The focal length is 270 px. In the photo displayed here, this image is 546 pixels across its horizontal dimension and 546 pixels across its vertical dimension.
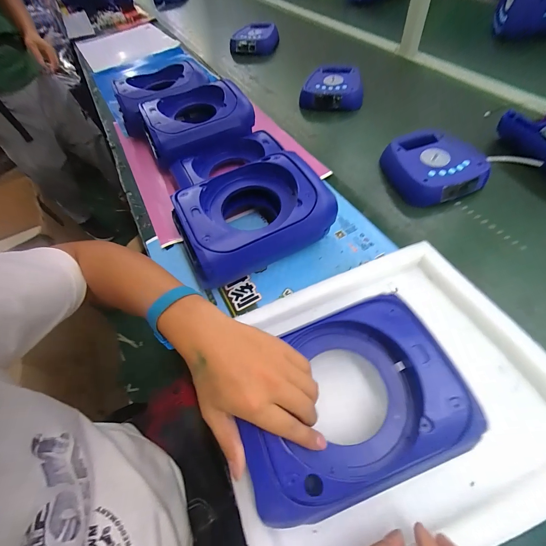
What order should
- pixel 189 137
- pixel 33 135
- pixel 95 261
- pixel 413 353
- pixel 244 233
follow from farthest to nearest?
1. pixel 33 135
2. pixel 189 137
3. pixel 244 233
4. pixel 95 261
5. pixel 413 353

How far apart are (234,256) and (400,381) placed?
0.819ft

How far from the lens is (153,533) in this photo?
313 mm

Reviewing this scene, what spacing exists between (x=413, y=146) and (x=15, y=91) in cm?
150.7

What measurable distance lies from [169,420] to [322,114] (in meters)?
0.793

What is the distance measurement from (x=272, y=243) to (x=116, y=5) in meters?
2.455

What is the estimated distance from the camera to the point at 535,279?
0.431 meters

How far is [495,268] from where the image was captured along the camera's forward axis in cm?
45.2

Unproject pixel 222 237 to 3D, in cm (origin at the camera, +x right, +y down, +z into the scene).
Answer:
(-6.9, -4.9, 37.9)

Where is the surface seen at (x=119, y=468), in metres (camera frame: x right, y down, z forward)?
(-0.192, 0.244, 0.343)

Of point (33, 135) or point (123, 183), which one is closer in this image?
point (123, 183)

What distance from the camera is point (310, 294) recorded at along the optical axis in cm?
37.5

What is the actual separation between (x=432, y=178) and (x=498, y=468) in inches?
17.23

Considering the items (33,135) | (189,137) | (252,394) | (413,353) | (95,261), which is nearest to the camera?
(252,394)

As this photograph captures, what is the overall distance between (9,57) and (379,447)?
1.687 metres

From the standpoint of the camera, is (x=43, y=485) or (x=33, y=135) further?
(x=33, y=135)

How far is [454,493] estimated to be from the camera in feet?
0.880

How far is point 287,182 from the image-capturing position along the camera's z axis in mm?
435

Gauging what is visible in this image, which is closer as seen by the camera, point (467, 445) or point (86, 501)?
point (467, 445)

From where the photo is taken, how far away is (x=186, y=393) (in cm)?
49.2

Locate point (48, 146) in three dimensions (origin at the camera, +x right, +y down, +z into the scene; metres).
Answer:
(-1.019, -0.573, 1.243)

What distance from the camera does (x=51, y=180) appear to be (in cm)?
134.8

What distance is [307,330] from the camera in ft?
1.052
